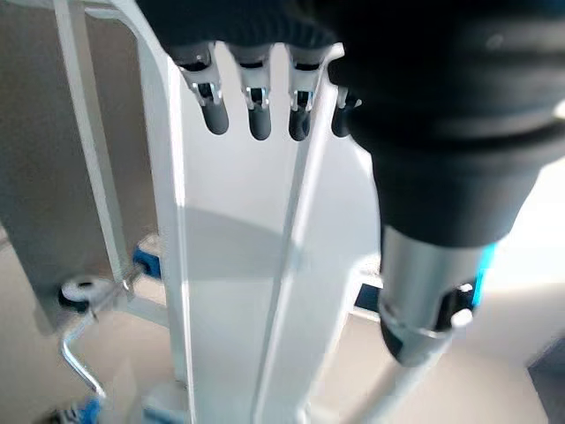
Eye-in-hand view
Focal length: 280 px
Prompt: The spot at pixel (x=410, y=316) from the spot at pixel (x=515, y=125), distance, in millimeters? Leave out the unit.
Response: 55

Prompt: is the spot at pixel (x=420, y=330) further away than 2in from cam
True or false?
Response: true

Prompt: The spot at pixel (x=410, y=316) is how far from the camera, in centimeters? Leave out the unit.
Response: 8.1

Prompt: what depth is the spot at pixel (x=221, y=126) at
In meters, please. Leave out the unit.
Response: 0.164

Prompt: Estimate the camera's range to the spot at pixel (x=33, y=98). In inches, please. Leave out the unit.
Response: 19.2

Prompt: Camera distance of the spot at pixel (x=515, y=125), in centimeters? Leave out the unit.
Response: 4.8

